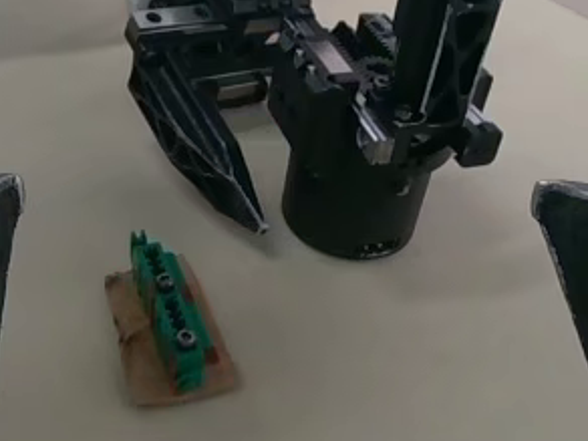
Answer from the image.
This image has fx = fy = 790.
Which is further off, the surface at column 164, row 77 or the surface at column 15, row 51? Tell me briefly. The surface at column 15, row 51 is more distant.
i need the depth for the surface at column 131, row 182
Measure in cm. Tell me briefly. Roughly 28.0 centimeters from the viewpoint.
Camera-to-surface at column 139, row 220 range, in cm? Tell me briefly. About 26.6 centimeters from the camera.
Distance from the surface at column 131, row 182 to the surface at column 176, row 242, in cm? Tell me briefly. Looks like 3.4 centimeters.
Is the surface at column 176, row 242 less than 50 centimeters out from the lens? yes
